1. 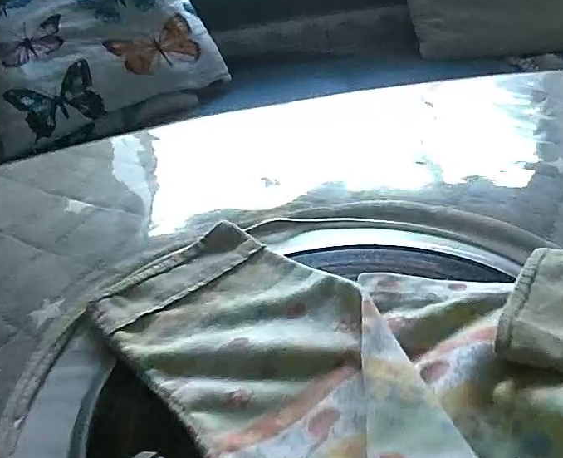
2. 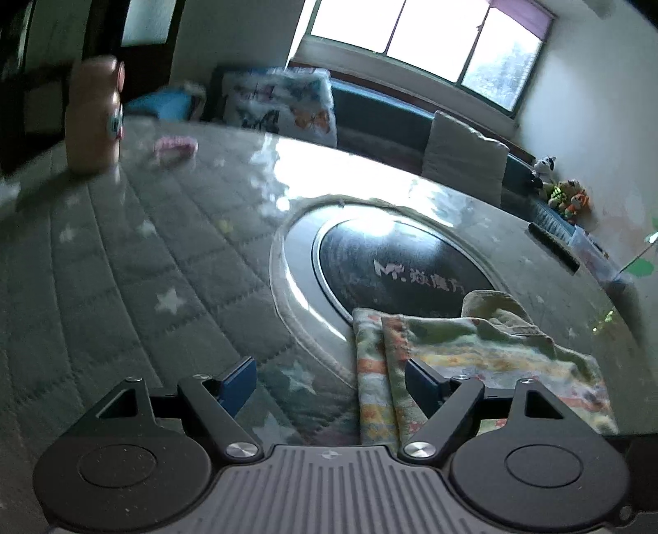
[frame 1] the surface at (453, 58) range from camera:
168.6 cm
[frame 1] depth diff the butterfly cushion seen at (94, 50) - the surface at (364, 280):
114.7 cm
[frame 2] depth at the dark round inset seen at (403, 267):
32.1 cm
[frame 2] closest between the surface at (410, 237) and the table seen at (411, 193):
the surface at (410, 237)
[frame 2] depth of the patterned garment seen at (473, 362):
21.0 cm
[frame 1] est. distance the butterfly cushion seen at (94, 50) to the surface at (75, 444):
137.6 cm
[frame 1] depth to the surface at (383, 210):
36.2 cm
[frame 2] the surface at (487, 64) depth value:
193.4 cm
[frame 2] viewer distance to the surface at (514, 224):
58.6 cm
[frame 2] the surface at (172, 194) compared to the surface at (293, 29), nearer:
the surface at (172, 194)
